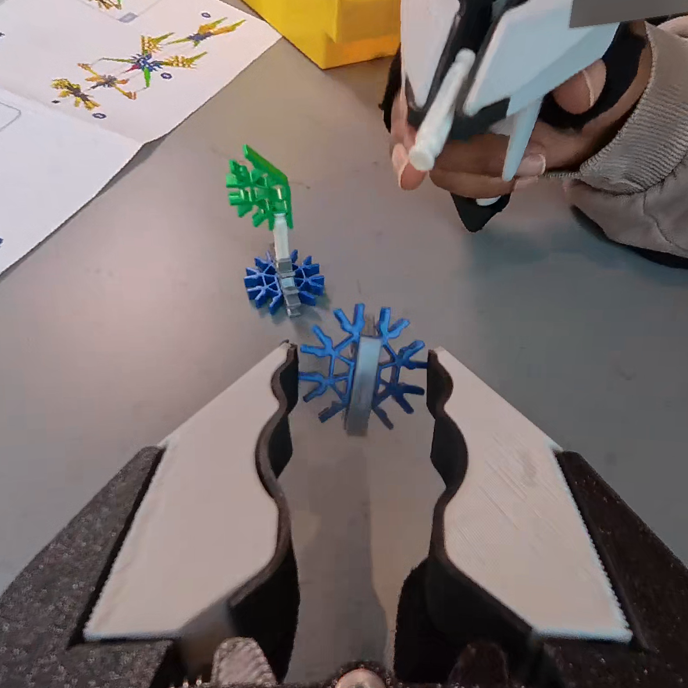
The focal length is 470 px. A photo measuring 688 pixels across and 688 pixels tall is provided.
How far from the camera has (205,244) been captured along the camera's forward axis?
0.249 metres

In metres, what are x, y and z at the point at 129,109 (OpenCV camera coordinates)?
(-0.124, -0.133, 0.304)

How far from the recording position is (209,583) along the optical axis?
65 millimetres

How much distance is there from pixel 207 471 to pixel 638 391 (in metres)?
0.232

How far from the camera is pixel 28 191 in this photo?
0.251 m

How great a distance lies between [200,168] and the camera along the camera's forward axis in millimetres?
283

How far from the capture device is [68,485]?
0.549 feet

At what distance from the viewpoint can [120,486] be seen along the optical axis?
0.277ft

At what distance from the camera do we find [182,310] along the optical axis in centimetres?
22.2

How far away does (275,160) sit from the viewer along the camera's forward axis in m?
0.298

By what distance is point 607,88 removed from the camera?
0.579 ft

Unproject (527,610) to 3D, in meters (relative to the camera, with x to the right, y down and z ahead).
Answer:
(0.026, 0.038, 0.059)

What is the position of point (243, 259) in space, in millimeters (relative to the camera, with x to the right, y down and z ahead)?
(-49, -39, 247)
